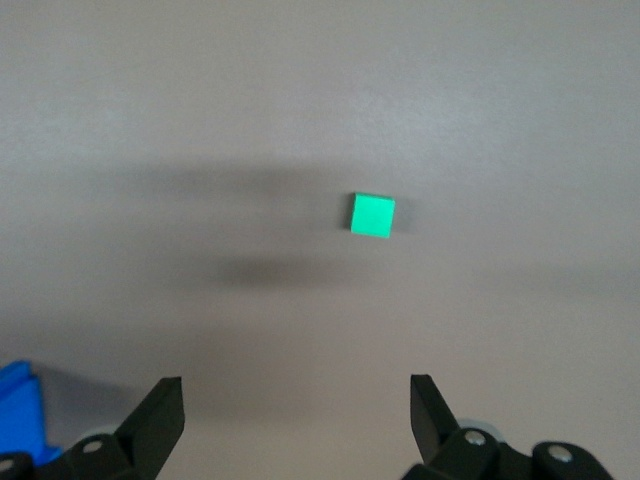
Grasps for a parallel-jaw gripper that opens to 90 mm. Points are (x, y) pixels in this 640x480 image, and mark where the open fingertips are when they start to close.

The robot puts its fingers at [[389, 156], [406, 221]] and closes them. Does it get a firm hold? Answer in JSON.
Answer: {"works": false, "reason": "slips"}

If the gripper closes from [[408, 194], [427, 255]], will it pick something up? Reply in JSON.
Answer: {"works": false, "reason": "misses"}

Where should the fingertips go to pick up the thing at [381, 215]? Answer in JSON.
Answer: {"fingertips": [[341, 208], [401, 218]]}

